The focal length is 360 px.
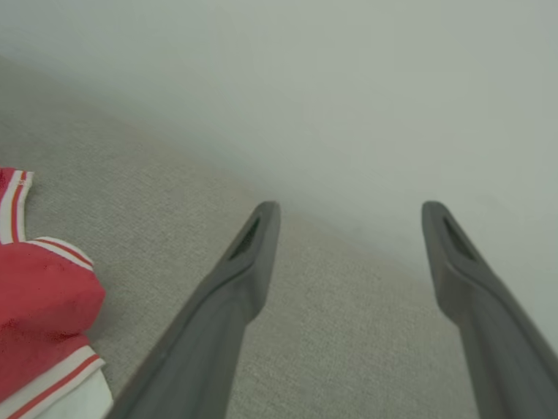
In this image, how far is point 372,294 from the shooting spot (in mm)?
347

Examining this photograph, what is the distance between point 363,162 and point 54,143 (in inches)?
14.46

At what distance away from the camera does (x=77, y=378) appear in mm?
227

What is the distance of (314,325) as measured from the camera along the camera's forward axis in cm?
29.9

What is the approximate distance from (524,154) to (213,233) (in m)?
0.39

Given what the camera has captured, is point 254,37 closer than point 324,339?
No

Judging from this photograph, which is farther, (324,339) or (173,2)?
(173,2)

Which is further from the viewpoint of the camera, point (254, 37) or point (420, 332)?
point (254, 37)

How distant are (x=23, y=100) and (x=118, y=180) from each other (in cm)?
17.4

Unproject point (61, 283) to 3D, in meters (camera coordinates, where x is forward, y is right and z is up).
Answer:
(0.228, -0.123, -0.042)

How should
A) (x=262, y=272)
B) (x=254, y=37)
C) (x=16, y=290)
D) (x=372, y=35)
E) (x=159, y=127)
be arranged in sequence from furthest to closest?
(x=159, y=127) → (x=254, y=37) → (x=372, y=35) → (x=16, y=290) → (x=262, y=272)

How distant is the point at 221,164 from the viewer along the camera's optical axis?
24.95 inches

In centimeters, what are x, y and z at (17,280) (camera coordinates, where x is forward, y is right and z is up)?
(22.1, -14.3, -3.9)

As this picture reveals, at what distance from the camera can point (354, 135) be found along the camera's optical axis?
0.50 meters

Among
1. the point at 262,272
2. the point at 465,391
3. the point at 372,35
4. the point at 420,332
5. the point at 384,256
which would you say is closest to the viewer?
the point at 262,272

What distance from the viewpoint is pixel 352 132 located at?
1.648ft

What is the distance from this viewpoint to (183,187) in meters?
0.40

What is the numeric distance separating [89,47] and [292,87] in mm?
381

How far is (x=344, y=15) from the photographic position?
43.6 centimetres

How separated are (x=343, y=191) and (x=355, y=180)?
0.03 metres

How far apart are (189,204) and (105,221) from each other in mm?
76

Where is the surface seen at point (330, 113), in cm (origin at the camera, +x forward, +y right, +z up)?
(50.4, 7.3, 13.8)

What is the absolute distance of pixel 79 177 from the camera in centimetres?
36.0
